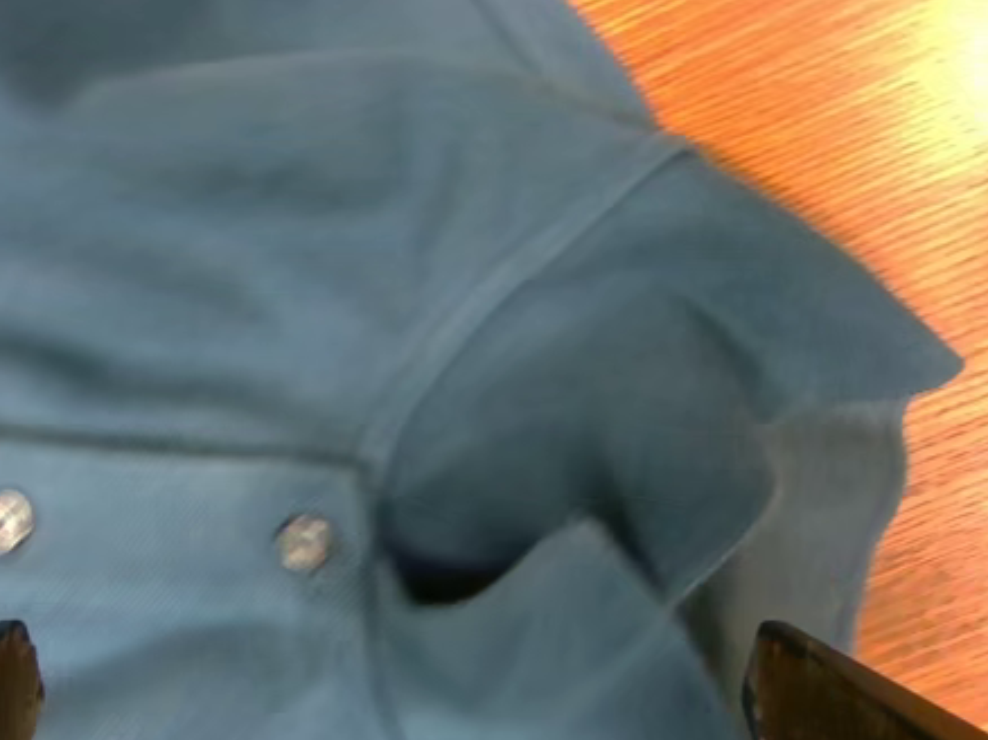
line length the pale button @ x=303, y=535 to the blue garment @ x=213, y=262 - 7.7 cm
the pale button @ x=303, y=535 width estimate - 1.5 cm
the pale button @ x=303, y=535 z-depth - 19.9 cm
